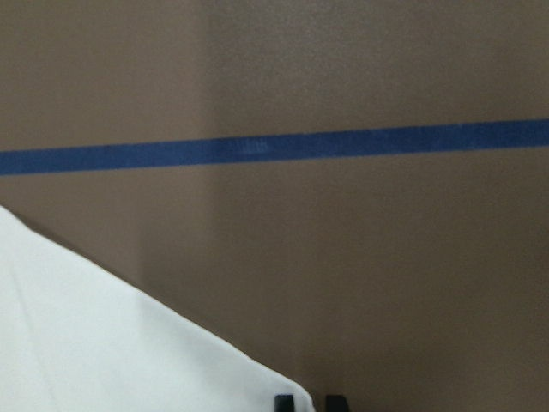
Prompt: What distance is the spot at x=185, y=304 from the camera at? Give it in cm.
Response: Depth: 16.1 centimetres.

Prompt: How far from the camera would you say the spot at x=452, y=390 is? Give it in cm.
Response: Looks like 15.3 centimetres.

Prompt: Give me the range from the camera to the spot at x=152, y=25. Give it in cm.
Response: Around 16.0 centimetres.

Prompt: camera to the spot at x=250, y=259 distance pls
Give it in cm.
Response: The spot at x=250, y=259 sits about 15.8 centimetres away.

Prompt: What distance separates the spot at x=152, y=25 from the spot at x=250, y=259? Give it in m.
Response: Estimated: 0.103 metres.

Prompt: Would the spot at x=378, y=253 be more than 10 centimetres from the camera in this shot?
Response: yes

